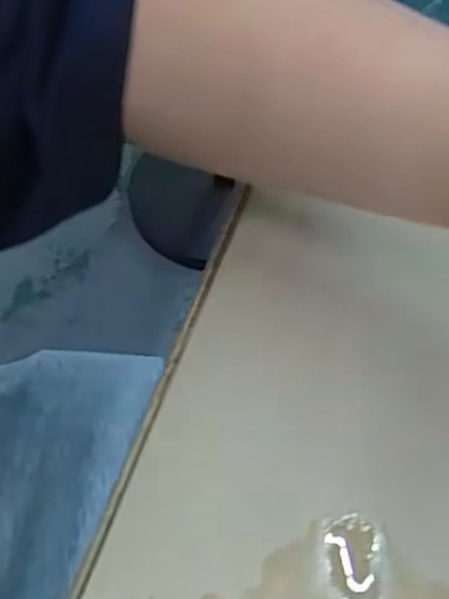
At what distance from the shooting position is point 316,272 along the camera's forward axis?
11.17 inches

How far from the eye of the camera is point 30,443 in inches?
16.79

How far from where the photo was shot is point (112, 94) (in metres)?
0.243

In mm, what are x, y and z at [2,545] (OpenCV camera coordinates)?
(-116, 127, 402)

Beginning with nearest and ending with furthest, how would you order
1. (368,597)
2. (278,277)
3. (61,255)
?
(368,597)
(278,277)
(61,255)

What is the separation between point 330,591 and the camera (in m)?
0.222

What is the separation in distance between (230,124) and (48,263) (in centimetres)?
100.3

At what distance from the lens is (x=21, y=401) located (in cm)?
43.7

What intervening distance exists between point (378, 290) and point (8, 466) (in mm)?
243

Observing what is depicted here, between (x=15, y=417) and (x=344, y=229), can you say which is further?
(x=15, y=417)

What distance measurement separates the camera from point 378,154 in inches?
8.34

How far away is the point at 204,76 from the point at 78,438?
27.5 centimetres

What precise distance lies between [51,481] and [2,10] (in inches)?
11.33

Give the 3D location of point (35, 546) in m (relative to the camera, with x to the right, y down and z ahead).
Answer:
(-0.102, 0.132, 0.414)

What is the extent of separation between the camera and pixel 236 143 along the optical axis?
0.787 ft

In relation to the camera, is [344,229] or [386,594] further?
[344,229]

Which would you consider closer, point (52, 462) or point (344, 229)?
point (344, 229)

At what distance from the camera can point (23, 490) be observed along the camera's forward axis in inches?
16.41

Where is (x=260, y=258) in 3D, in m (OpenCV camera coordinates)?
(0.015, -0.017, 0.289)

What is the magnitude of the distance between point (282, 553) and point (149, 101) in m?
0.149

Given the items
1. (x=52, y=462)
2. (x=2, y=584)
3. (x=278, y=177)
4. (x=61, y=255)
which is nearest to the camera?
(x=278, y=177)

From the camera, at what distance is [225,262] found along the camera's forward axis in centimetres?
28.7
